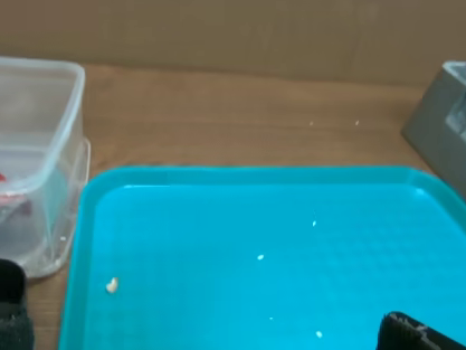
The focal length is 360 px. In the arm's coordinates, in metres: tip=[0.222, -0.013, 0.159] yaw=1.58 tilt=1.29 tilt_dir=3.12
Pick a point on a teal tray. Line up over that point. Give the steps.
Teal tray: pixel (273, 253)
Going straight down, the gripper lands: below the picture
Error right in the picture ≈ 0.082 m
Error up in the picture ≈ 0.168 m
Picture right, in the arm's axes = (cos(yaw), sin(yaw)) = (cos(1.58), sin(1.58)) = (-0.009, 1.000)
Picture up, in the arm's axes = (-sin(yaw), cos(yaw)) = (-1.000, -0.009)
Move = error right × picture right + error up × picture up = 0.082 × (-0.009, 1.000) + 0.168 × (-1.000, -0.009) = (-0.169, 0.080) m
Target = tip + move = (0.222, -0.013) + (-0.169, 0.080) = (0.053, 0.067) m
Length of the move = √((-0.169)² + 0.080²) = 0.187 m
Lined up before the move (within 0.02 m)? 0.187 ≥ 0.02, so no
